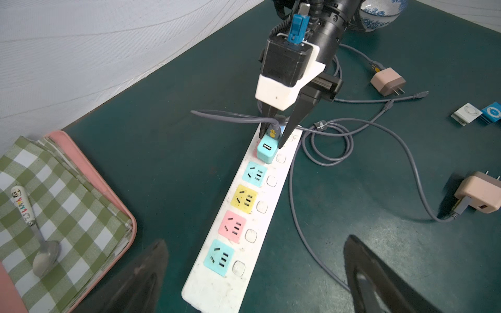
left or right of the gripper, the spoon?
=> left
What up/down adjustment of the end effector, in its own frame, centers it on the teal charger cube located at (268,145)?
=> down by 0.8 inches
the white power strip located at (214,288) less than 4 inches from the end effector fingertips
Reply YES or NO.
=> NO
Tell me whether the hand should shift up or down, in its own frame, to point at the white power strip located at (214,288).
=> down
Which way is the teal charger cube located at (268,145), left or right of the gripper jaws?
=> right
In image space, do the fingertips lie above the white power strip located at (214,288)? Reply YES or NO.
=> YES
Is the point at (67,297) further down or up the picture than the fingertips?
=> down
